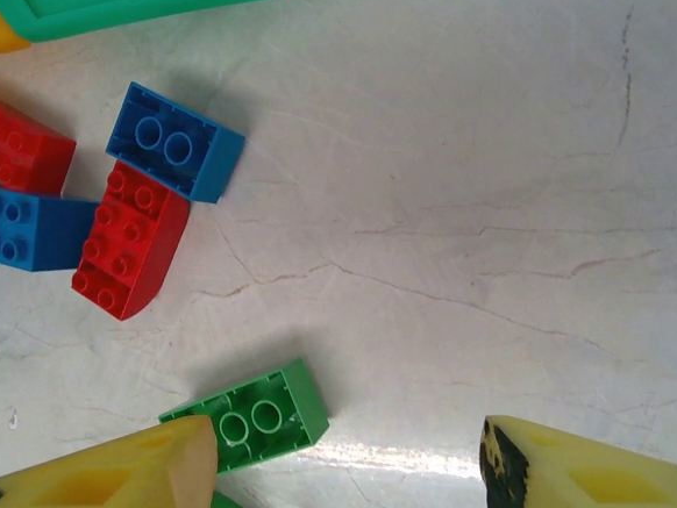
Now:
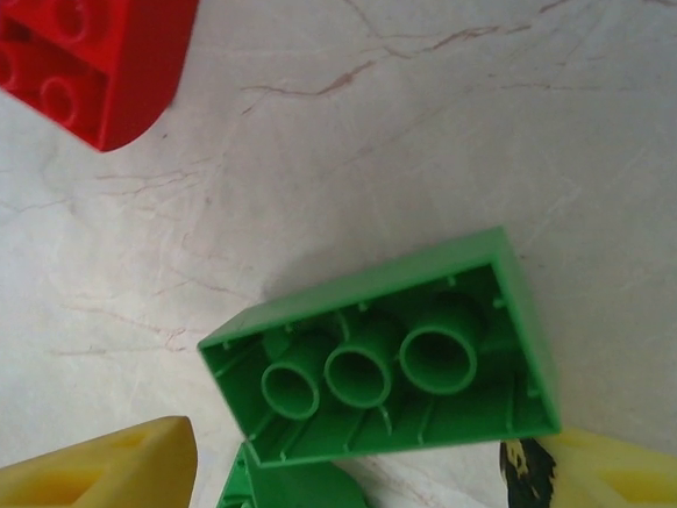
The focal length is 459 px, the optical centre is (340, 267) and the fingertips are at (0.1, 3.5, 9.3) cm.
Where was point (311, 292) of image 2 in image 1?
[217, 389]
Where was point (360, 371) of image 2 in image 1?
[235, 426]
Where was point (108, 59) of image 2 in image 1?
[132, 281]
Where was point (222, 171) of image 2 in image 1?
[179, 329]
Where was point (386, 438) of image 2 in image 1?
[247, 460]
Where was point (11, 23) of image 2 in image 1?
[88, 264]
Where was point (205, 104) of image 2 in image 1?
[173, 297]
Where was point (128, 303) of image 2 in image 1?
[116, 403]
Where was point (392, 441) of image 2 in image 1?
[250, 461]
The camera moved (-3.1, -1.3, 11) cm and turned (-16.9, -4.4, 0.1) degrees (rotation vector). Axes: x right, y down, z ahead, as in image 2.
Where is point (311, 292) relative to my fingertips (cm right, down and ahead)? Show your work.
Same point in image 1: (217, 389)
Lens distortion: small
With the camera's turn undone = (217, 389) rotated by (16.9, 4.4, -0.1) degrees = (258, 250)
Parallax in x = 258 - 311 = -53 px
Pixels from centre = 258 - 340 = -82 px
Depth = (focal length * move right - pixels from centre * move ahead) / parallax = (459 * (-3.1) - (-82) * 11) / (-53) = (-1422.9 - (-902)) / (-53) = -520.9 / (-53) = 9.8 cm
Right of the camera = (x - centre x) * depth / focal length = (311 - 340) * 9.8 / 459 = -0.6 cm
Down from the camera = (y - centre y) * depth / focal length = (292 - 267) * 9.8 / 459 = 0.5 cm
Offset = (right, down, depth) - fingertips = (-0.6, 0.5, 9.8) - (0.1, 3.5, 9.3) = (-0.7, -3.0, 0.5) cm
Between the fingers? no
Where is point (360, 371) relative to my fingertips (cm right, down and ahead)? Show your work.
Same point in image 1: (235, 426)
Lens distortion: small
With the camera's turn undone = (235, 426) rotated by (16.9, 4.4, -0.1) degrees = (277, 284)
Parallax in y = 284 - 371 = -87 px
Pixels from centre = 284 - 267 = 17 px
Depth = (focal length * move down - pixels from centre * move ahead) / parallax = (459 * (-1.3) - 17 * 11) / (-87) = (-596.7 - 187) / (-87) = -783.7 / (-87) = 9.0 cm
Right of the camera = (x - centre x) * depth / focal length = (360 - 340) * 9.0 / 459 = 0.4 cm
Down from the camera = (y - centre y) * depth / focal length = (371 - 267) * 9.0 / 459 = 2.0 cm
Offset = (right, down, depth) - fingertips = (0.4, 2.0, 9.0) - (0.1, 3.5, 9.3) = (0.3, -1.5, -0.3) cm
Between the fingers? maybe
